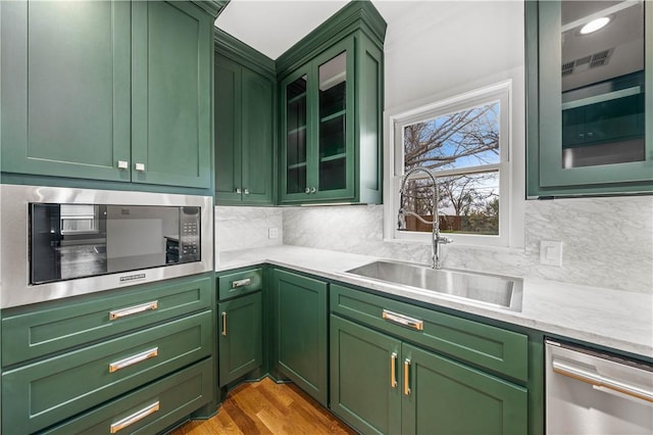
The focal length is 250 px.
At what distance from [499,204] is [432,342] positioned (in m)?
0.94

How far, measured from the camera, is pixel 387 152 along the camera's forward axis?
194cm

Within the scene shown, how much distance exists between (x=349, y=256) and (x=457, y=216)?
2.78 ft

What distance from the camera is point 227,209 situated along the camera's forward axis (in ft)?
7.60

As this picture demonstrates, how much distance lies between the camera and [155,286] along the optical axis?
4.37 ft

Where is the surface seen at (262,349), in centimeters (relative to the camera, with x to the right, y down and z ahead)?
(-49, 101, 190)

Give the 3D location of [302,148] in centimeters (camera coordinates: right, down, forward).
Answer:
(-20, -57, 207)

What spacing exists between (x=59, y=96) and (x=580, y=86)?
2.10m

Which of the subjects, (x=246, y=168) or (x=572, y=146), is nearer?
(x=572, y=146)

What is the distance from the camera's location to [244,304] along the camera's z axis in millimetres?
1771

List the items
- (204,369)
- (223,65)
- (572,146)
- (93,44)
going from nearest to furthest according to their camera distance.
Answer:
(572,146) < (93,44) < (204,369) < (223,65)

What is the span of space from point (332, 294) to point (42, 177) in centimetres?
143

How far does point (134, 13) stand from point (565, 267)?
2513 millimetres

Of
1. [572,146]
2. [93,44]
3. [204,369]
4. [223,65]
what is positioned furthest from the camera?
[223,65]

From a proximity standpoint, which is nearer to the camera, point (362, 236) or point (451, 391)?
point (451, 391)

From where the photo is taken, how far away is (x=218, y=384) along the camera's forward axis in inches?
64.6

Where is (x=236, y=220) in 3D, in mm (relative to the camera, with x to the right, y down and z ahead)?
(-868, 25, 2385)

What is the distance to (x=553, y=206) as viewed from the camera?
50.5 inches

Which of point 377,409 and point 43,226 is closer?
point 43,226

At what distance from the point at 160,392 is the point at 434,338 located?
1456 mm

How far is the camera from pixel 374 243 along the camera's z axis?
1999mm

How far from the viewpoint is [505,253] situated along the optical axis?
1.41 m

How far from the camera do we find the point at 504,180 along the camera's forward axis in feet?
4.81
